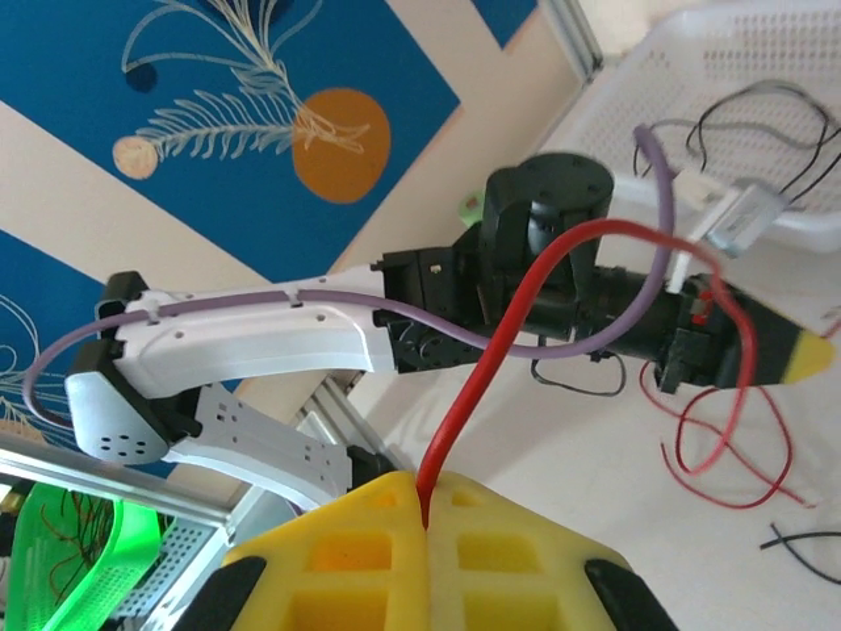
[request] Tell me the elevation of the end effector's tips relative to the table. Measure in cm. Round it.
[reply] I'd estimate 46cm.
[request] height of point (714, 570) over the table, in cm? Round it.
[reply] It's 0cm up.
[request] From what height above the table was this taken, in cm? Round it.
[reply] The camera is at 53cm.
